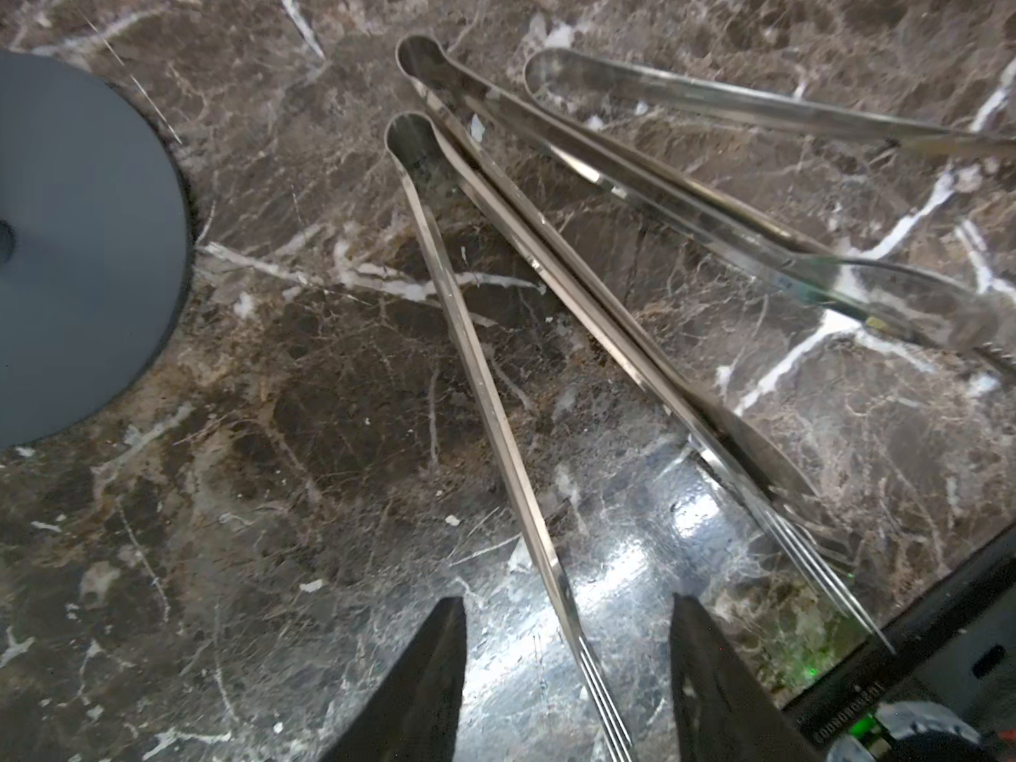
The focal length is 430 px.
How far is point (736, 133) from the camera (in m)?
0.18
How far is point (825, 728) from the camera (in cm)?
16.6
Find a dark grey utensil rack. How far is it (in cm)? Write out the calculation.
Location: (60, 264)
Endpoints: (78, 69), (78, 421)
Size in pixels = 421 - 69 = 352 px
Actual size ≈ 12.7 cm
Distance from the camera = focal length × actual size / size in pixels = 430 × 12.7 / 352 = 15.5 cm
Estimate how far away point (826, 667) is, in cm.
17.3
